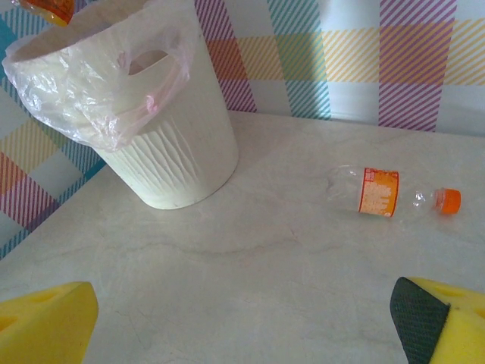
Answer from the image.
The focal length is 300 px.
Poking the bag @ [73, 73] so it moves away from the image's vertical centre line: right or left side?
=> right
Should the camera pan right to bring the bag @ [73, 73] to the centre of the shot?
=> no
